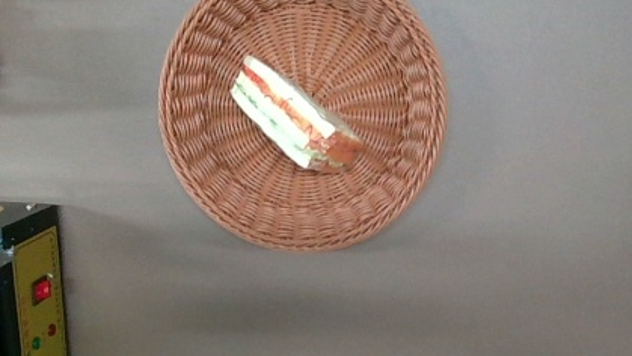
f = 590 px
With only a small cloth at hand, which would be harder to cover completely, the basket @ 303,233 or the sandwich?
the basket

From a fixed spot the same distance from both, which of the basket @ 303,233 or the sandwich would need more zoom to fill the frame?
the sandwich

